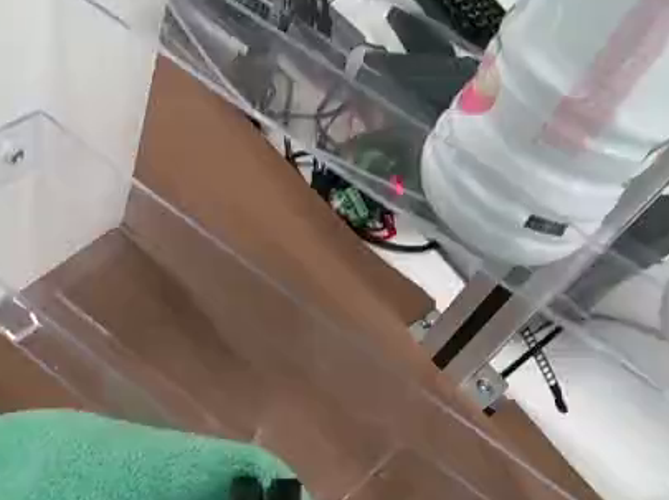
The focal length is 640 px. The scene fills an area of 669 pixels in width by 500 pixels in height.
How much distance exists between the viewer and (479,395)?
0.417 metres

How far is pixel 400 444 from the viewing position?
38.3 cm

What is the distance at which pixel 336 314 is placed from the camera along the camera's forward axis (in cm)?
43.2

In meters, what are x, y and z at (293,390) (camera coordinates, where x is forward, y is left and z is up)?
(0.380, 0.025, -0.085)

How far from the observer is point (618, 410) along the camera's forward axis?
0.480 metres

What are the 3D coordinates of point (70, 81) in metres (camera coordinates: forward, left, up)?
(0.281, 0.117, 0.074)

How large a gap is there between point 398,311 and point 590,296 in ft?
0.783

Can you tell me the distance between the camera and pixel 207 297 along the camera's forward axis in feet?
1.320

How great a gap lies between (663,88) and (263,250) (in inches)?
12.27

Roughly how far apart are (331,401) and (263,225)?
0.473ft

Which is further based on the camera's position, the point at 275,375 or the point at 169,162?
the point at 169,162

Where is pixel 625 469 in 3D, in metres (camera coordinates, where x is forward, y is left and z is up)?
(0.440, -0.200, -0.152)

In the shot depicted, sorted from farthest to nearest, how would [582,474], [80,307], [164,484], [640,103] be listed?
[582,474] > [80,307] > [640,103] > [164,484]

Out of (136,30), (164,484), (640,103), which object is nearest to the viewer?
(164,484)

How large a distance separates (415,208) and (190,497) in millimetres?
116

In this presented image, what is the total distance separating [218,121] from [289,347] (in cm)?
21.8

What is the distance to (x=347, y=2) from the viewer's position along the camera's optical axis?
2.522ft

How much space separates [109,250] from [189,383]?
0.105 m

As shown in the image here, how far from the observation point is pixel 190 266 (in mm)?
413

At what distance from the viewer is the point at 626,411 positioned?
1.582ft

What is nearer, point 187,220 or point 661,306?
point 661,306

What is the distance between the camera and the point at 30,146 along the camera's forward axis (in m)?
0.282

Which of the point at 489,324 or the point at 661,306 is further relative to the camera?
the point at 489,324
